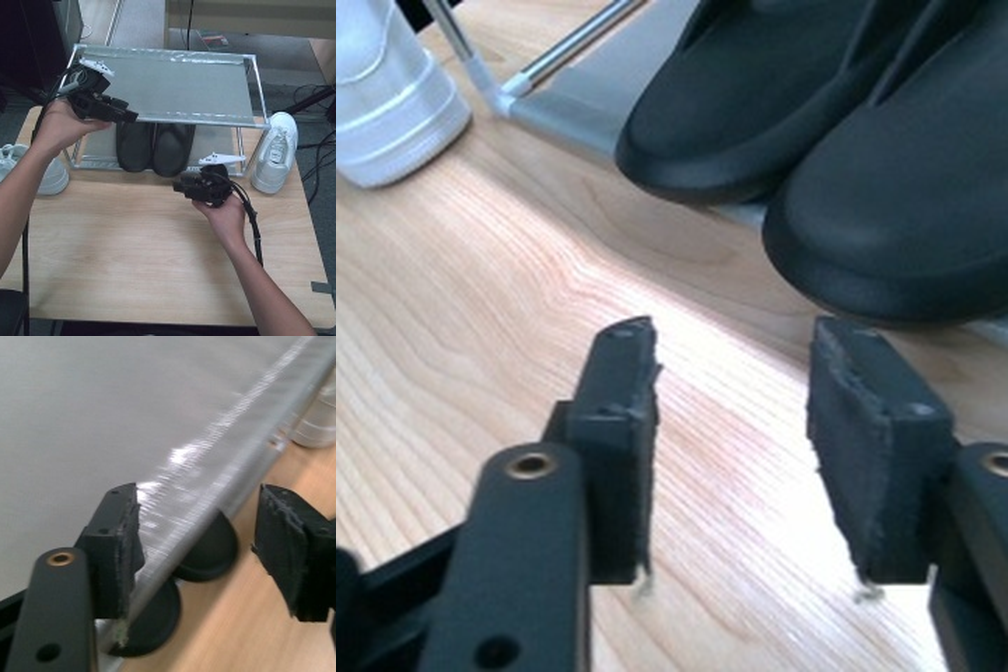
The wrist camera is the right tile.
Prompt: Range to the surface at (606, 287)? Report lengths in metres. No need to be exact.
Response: Around 0.24 metres

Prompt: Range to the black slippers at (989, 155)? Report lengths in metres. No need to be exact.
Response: Around 0.17 metres

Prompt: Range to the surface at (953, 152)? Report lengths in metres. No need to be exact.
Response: Around 0.18 metres

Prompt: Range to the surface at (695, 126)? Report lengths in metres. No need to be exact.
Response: Around 0.22 metres

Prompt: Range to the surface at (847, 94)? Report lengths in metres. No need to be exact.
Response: Around 0.21 metres

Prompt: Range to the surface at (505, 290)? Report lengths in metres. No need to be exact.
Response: Around 0.26 metres

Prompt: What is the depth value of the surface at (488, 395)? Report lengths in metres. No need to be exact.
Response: Around 0.23 metres

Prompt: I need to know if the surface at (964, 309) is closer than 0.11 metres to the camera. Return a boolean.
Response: False

